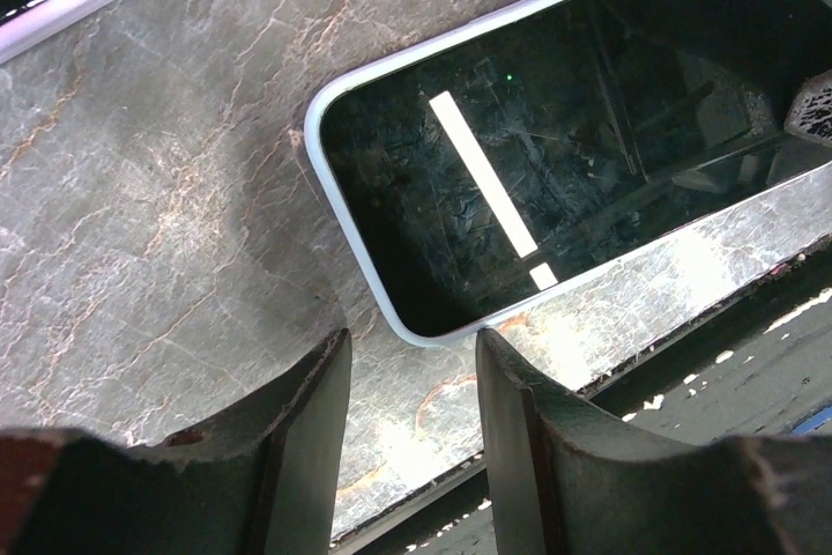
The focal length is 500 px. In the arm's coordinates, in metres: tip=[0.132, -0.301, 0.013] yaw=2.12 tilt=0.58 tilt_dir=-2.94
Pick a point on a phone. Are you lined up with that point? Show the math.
Phone: pixel (521, 147)
Spot straight below the gripper: (413, 341)
Offset right in the image ≈ 0.029 m
Offset up in the image ≈ 0.056 m
Image right, in the arm's axes = (cos(yaw), sin(yaw)) = (cos(2.12), sin(2.12)) = (-0.522, 0.853)
Image up, in the arm's axes = (-sin(yaw), cos(yaw)) = (-0.853, -0.522)
Move = offset right × image right + offset up × image up = 0.029 × (-0.522, 0.853) + 0.056 × (-0.853, -0.522) = (-0.063, -0.004) m
Target = tip + move = (0.132, -0.301) + (-0.063, -0.004) = (0.069, -0.305) m
Distance to move = √((-0.063)² + (-0.004)²) = 0.063 m
Lined up (within 0.02 m)? 0.063 ≥ 0.02, so no
